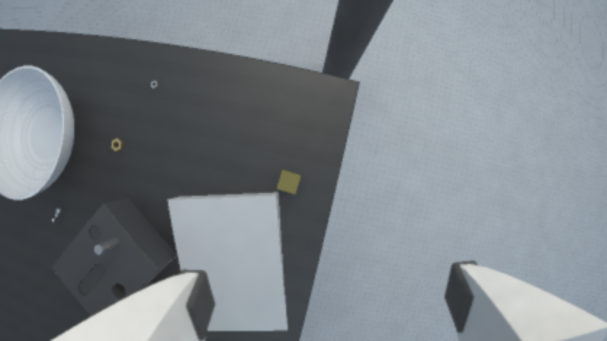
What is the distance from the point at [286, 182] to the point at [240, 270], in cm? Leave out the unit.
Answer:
13.7
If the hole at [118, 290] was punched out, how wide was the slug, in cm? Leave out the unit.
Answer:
2.2
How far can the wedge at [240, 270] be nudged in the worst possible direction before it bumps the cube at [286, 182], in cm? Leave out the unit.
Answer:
0.6
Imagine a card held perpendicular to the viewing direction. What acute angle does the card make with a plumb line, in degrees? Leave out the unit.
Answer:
89
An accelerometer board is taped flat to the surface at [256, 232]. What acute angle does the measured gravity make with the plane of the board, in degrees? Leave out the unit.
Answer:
77
